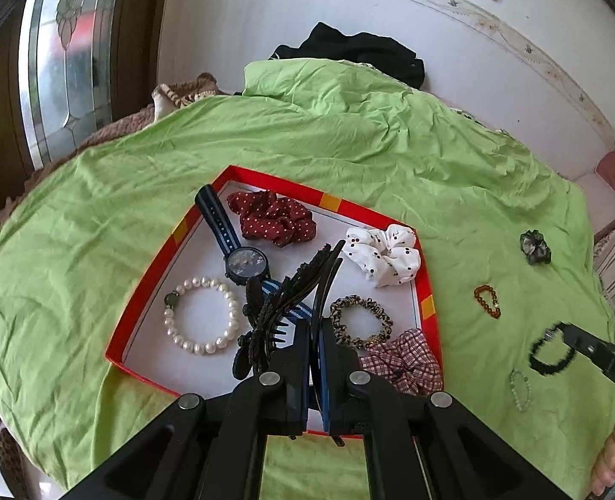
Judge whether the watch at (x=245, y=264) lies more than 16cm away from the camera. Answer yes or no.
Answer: yes
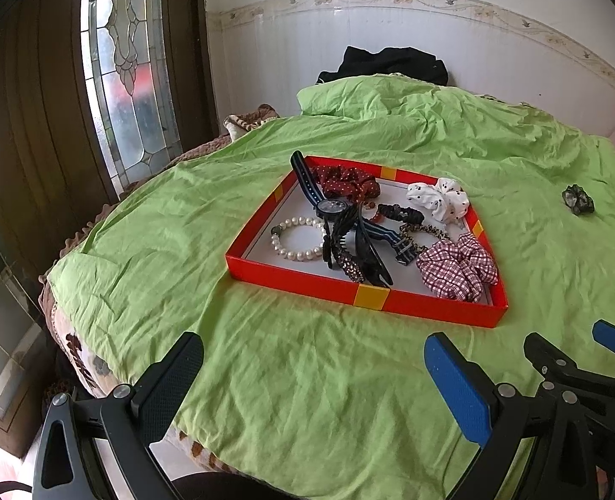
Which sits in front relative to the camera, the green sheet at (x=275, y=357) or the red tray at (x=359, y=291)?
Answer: the green sheet
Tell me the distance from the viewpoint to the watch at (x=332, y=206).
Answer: around 32.2cm
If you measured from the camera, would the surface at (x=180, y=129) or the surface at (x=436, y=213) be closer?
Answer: the surface at (x=436, y=213)
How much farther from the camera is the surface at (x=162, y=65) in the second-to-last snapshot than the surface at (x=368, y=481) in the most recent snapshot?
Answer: 62.4cm
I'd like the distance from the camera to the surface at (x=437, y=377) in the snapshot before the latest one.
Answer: around 17.7cm
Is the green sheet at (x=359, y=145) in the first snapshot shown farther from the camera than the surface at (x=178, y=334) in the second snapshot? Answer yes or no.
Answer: yes
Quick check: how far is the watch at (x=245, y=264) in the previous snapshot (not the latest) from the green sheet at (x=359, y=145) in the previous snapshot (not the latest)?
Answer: around 38.1cm
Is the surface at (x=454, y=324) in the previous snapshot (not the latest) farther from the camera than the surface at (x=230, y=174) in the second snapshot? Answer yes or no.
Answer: no
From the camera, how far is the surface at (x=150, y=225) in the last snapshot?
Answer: around 32.5cm
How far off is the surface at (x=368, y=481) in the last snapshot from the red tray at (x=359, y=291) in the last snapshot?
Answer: around 14.6cm
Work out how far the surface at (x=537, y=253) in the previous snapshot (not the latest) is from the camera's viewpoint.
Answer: around 42.8cm
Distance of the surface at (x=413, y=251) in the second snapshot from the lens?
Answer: around 26.2cm
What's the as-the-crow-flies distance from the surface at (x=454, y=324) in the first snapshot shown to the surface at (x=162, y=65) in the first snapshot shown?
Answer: around 123.2cm
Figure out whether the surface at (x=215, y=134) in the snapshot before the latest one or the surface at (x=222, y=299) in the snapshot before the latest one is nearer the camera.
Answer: the surface at (x=222, y=299) in the snapshot before the latest one
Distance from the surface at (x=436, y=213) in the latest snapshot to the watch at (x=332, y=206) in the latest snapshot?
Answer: around 13.9cm
